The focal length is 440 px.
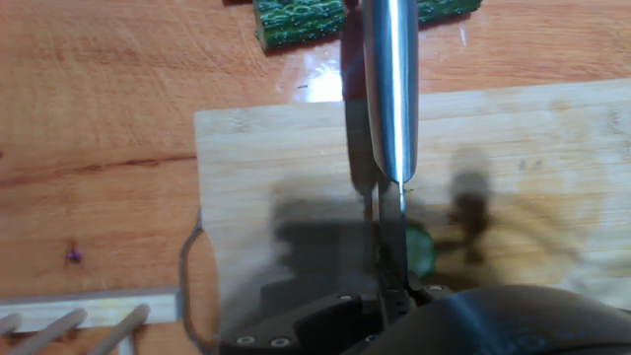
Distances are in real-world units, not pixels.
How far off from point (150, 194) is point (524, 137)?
8.68 inches

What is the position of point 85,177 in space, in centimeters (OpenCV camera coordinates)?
(-13.6, -0.1, 25.7)

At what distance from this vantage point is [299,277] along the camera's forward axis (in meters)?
0.260

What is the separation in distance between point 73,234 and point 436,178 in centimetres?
21.3

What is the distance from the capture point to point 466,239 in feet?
0.866

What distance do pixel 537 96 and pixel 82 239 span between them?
0.910ft

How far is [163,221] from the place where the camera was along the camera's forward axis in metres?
0.259

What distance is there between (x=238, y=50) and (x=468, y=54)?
0.442ft

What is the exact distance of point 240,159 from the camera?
0.850ft

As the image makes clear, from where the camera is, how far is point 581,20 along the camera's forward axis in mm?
264

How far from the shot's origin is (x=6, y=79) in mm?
254

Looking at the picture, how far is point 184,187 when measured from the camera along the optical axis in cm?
25.9

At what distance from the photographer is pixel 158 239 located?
259 mm

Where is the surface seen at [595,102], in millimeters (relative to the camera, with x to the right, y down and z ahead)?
(160, -45, 263)

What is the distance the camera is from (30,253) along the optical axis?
0.846ft

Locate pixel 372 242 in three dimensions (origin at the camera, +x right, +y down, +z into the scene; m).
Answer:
(0.029, 0.036, 0.258)

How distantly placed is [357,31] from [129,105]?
5.39 inches

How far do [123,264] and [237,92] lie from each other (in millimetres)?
119
